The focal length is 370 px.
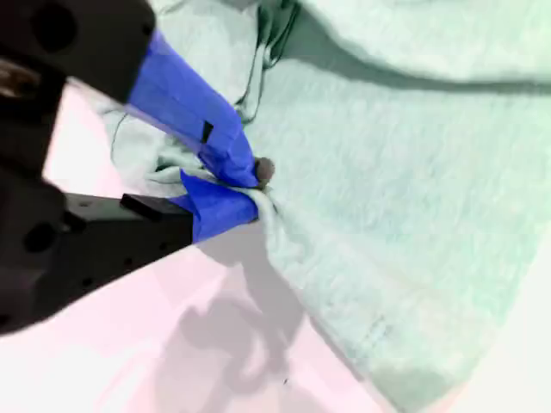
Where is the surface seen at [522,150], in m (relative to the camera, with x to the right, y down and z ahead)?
(0.075, -0.018, 0.124)

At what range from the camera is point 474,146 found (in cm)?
12.9

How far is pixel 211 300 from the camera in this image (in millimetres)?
183

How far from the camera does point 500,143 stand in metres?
0.127

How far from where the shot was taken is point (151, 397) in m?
0.181

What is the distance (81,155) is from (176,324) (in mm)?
137

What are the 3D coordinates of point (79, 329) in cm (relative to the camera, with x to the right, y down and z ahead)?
(-12.1, 8.1, 21.3)

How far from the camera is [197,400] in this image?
6.70 inches

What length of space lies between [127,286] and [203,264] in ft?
0.168

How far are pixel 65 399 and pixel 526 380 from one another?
218 mm

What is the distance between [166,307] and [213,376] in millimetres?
46

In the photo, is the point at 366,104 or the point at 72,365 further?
the point at 72,365

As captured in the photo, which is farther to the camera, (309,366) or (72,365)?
(72,365)

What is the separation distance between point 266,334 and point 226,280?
34mm

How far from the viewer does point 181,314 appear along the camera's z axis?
0.188 meters

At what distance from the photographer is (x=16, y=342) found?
23.1 centimetres

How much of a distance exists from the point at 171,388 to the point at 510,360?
0.474 ft

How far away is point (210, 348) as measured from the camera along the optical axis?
175 millimetres

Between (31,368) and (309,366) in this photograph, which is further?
(31,368)

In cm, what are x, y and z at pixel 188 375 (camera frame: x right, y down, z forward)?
(-5.0, 9.1, 17.6)

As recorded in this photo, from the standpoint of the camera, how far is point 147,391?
0.183m
